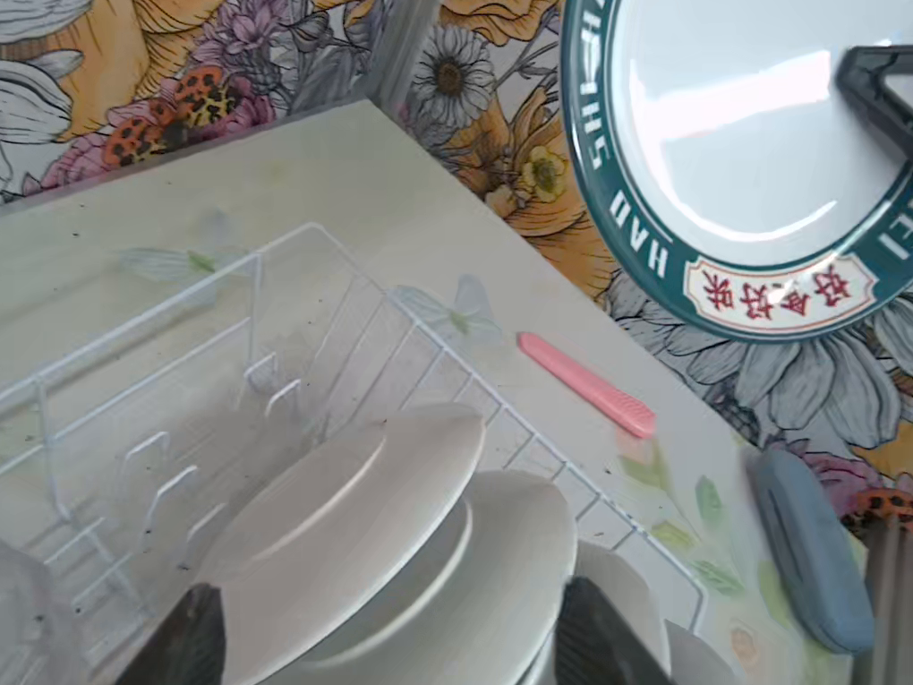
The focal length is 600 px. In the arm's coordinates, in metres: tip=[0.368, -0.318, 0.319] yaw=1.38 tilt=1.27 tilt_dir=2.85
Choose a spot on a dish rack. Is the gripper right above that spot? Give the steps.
Dish rack: pixel (114, 458)
Going straight down, the gripper lands: below the image
Offset right in the image ≈ -0.091 m
Offset up in the image ≈ 0.174 m
Image right, in the arm's axes = (cos(yaw), sin(yaw)) = (cos(1.38), sin(1.38)) = (0.190, 0.982)
Image up, in the arm's axes = (-sin(yaw), cos(yaw)) = (-0.982, 0.190)
Move = offset right * image right + offset up * image up = -0.091 * (0.190, 0.982) + 0.174 * (-0.982, 0.190) = (-0.188, -0.056) m
Target = tip + move = (0.368, -0.318) + (-0.188, -0.056) = (0.180, -0.374) m
Length of the move = sqrt((-0.188)^2 + (-0.056)^2) = 0.196 m
Lined up (within 0.02 m)? 0.196 >= 0.02, so no
